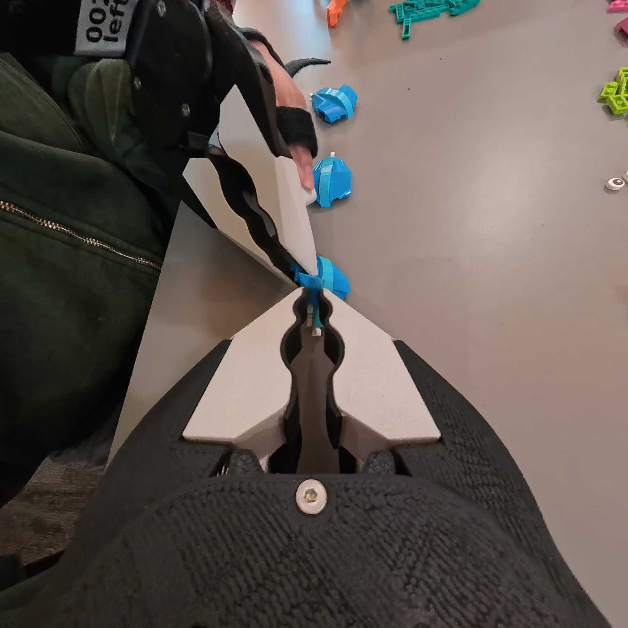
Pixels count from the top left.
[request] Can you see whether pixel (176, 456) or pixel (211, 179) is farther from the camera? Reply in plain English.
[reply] That would be pixel (211, 179).
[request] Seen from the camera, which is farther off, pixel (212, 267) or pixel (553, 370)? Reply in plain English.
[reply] That would be pixel (212, 267).
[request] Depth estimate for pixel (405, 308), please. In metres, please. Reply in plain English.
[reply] It's 0.168 m away.
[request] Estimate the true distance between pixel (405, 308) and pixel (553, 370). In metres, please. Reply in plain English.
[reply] It's about 0.080 m.
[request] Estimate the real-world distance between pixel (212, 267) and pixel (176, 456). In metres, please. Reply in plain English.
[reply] approx 0.176 m
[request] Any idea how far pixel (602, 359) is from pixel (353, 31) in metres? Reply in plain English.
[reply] I'd say 0.419 m.
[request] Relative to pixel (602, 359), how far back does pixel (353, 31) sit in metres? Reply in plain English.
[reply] 0.182 m behind.
